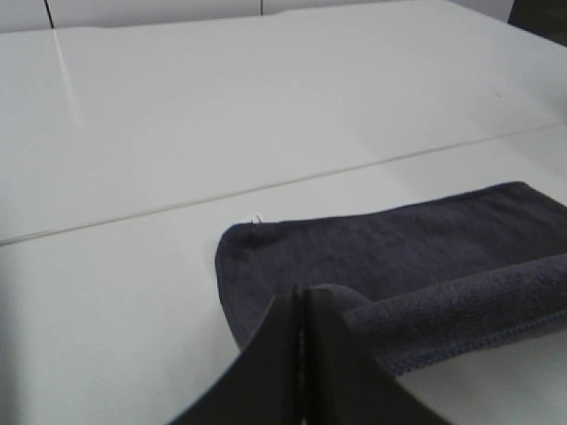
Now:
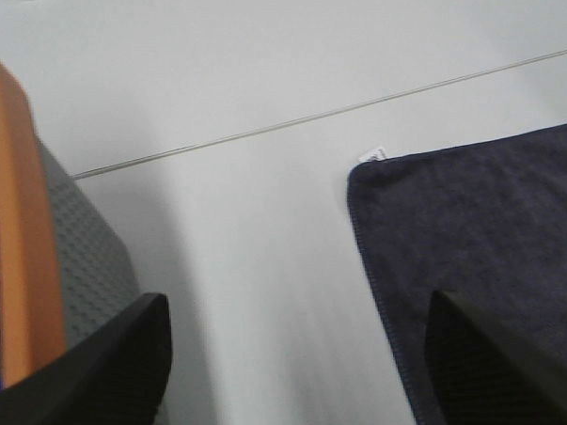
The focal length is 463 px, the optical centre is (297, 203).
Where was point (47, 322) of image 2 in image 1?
out of view
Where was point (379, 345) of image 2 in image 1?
hidden
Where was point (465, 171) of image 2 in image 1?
[338, 236]
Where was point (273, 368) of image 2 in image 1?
out of view
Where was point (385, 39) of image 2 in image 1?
[268, 137]
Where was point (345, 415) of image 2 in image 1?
out of view
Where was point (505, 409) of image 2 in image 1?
on the gripper
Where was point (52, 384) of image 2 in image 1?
on the gripper
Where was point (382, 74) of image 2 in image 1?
[263, 161]
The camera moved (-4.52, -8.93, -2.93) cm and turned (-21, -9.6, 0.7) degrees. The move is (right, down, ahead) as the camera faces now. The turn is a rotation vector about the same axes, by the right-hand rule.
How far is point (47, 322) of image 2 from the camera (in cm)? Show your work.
Match in image 1: out of view, so can't triangulate
Depth ~ 17.5 cm
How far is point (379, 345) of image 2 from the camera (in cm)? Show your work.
Match in image 1: hidden, so can't triangulate
Depth ~ 33.9 cm
